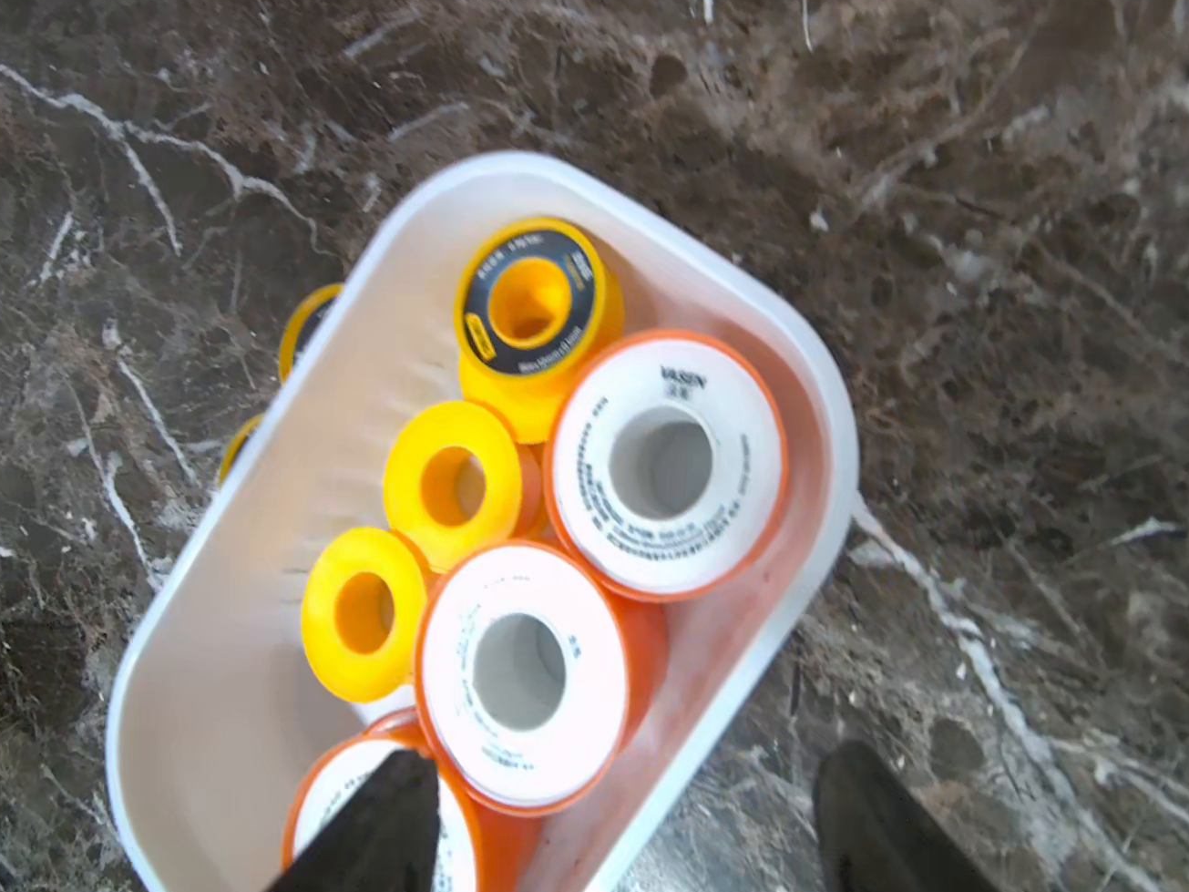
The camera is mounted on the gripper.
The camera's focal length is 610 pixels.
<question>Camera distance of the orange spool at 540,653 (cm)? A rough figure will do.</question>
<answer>Maybe 19 cm.</answer>
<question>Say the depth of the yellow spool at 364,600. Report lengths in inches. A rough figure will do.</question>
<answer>That's 9 in.</answer>
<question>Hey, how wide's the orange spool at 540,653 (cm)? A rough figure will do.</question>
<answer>7 cm, roughly.</answer>
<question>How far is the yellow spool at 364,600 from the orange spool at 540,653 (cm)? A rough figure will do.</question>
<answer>approx 9 cm</answer>
